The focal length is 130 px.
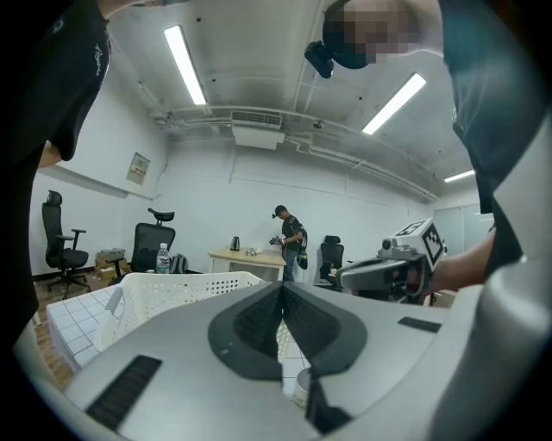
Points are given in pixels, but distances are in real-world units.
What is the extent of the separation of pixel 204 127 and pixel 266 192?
2.211 m

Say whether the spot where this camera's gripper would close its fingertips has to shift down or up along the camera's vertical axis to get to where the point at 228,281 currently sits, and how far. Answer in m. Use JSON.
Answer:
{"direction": "down", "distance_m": 0.140}

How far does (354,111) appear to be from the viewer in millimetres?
1919

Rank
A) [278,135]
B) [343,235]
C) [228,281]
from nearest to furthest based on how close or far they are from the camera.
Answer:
[228,281], [278,135], [343,235]

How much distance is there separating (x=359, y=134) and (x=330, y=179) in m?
1.245

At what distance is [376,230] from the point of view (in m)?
2.896

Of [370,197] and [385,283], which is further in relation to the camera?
[370,197]

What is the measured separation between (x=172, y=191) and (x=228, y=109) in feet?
7.090

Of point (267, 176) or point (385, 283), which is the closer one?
point (385, 283)

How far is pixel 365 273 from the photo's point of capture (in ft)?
0.489

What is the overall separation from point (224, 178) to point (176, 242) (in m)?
1.749

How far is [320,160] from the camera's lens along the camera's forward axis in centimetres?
286.2

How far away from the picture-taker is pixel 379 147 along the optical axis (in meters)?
2.520

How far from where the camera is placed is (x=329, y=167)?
9.441ft

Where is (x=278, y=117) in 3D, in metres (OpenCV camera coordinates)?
(0.007, -1.747, 1.869)

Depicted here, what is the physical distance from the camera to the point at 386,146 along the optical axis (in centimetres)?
244.8

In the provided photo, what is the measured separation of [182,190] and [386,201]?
5193mm

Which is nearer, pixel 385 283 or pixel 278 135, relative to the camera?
pixel 385 283

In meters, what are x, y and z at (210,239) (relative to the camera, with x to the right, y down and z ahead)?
(-1.369, 0.402, 2.483)

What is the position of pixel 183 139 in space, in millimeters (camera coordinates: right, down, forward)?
(-2378, -2033, 2546)

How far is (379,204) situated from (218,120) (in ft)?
14.225

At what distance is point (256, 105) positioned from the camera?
205.5 centimetres

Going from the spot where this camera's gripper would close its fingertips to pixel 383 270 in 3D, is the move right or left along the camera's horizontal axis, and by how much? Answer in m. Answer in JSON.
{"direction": "right", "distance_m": 0.136}

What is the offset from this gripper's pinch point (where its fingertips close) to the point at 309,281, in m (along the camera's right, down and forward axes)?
(0.679, 1.280, 2.537)

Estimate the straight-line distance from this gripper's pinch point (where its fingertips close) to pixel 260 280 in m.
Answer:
0.299

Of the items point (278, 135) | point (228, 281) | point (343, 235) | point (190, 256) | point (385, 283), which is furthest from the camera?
point (343, 235)

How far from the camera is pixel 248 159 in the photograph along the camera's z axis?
268.7 cm
